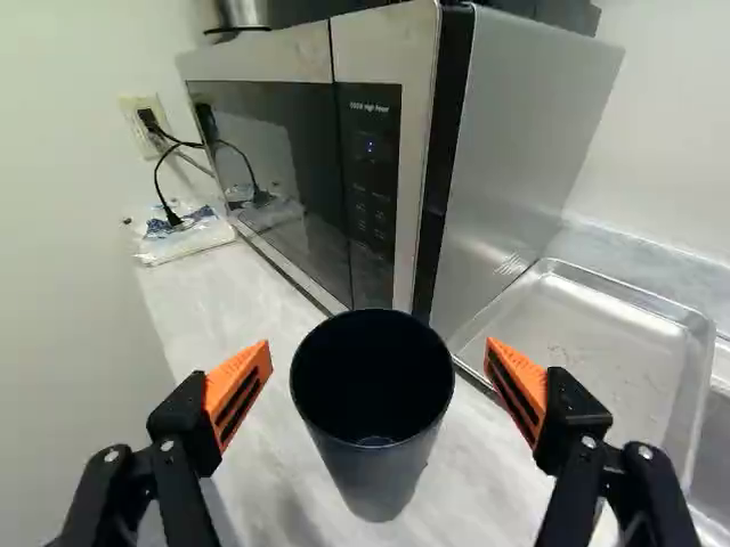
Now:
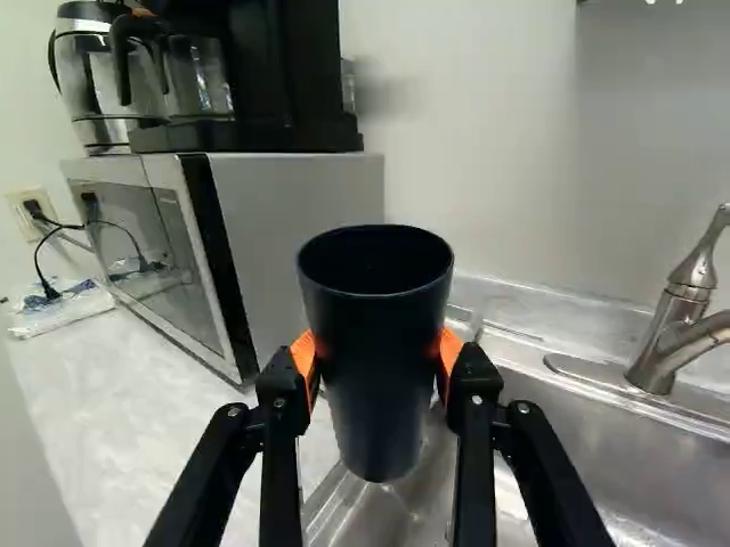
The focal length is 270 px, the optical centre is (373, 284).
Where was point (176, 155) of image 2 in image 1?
out of view
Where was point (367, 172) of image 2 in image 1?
[605, 75]
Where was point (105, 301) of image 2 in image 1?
[226, 231]
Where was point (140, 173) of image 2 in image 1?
[321, 58]
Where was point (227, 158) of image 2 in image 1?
[494, 19]
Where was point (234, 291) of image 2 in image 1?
[434, 261]
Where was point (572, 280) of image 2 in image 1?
out of view
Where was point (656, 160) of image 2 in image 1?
out of view
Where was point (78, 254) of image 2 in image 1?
[196, 176]
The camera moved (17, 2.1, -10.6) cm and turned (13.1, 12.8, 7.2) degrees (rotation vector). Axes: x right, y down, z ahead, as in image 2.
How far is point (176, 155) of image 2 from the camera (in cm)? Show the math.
In image 1: out of view, so can't triangulate
Depth ≈ 25.7 cm
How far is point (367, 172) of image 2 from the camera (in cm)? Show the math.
In image 1: (605, 75)
Lens distortion: too large to triangulate
Depth ≈ 49.7 cm
